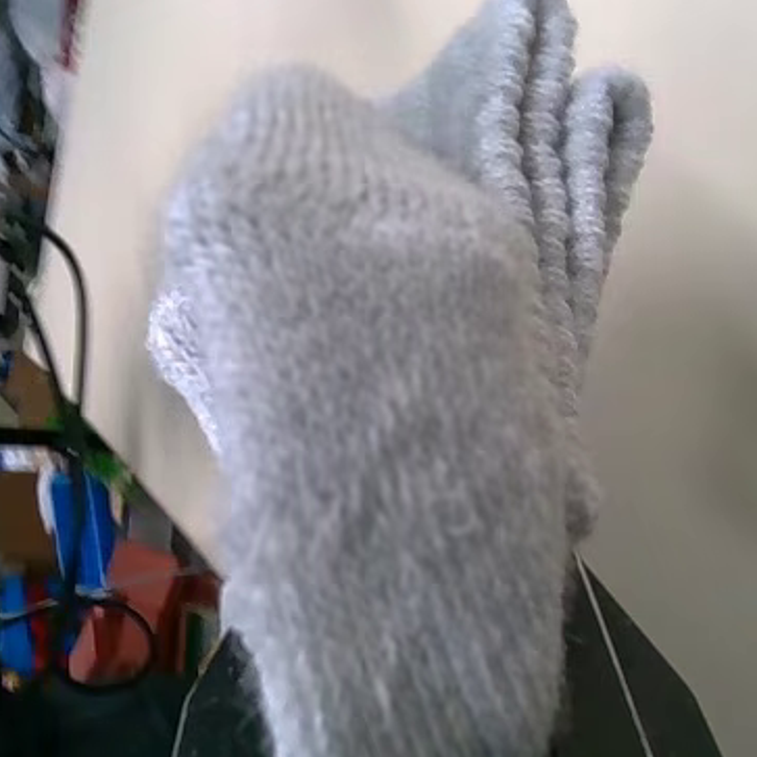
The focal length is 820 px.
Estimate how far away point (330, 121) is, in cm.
6.9
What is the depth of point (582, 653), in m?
0.066
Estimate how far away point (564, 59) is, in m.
0.087
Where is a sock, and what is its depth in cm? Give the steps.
Pixel: (357, 282)
Opposite edges: (227, 517), (561, 465)
Span in pixels = √((561 - 227)² + (517 - 465)²) = 338 px
Physical span ≈ 2.6 cm
Depth = focal length · physical span / span in pixels = 820 · 2.6 / 338 = 6.3 cm
